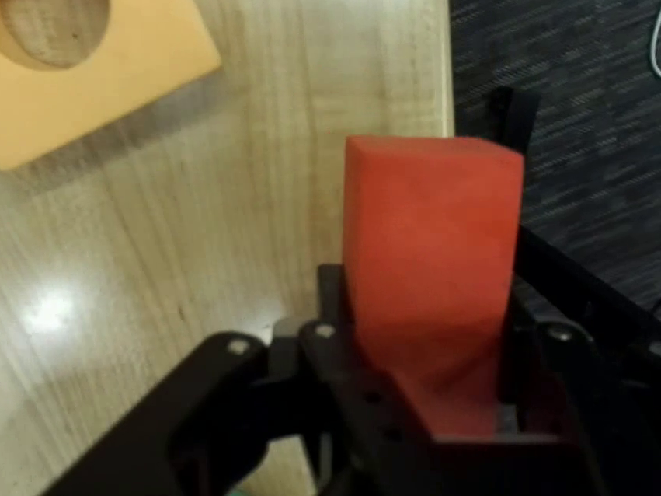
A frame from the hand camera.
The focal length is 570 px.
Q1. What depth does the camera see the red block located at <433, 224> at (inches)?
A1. 5.3 in

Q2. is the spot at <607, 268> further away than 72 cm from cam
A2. yes

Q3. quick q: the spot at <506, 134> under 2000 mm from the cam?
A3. yes

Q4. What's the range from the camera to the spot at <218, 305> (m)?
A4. 0.224 m

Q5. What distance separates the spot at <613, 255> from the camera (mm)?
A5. 1430 mm

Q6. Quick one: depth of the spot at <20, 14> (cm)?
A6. 17.6 cm

